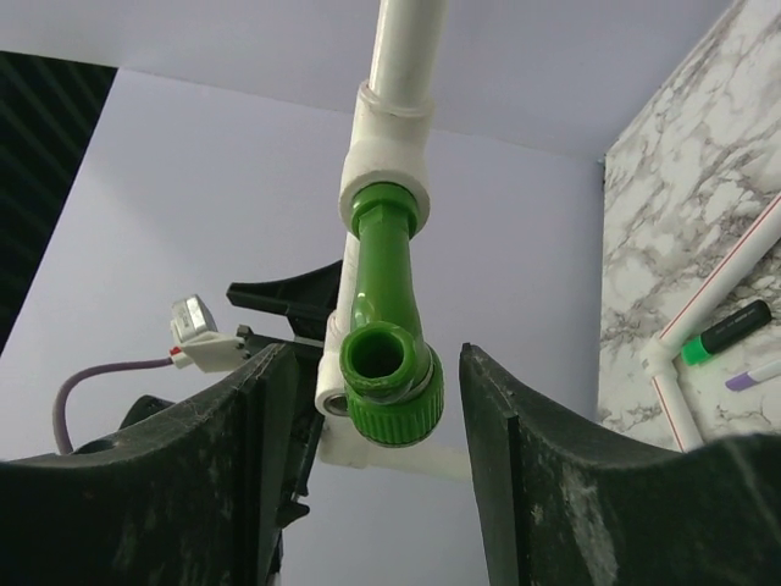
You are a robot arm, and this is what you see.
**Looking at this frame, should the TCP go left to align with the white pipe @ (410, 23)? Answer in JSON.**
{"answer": false}

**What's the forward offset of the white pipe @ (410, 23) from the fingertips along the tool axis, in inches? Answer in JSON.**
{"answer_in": 4.2}

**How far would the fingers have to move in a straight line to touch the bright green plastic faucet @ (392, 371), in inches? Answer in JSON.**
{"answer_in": 0.3}

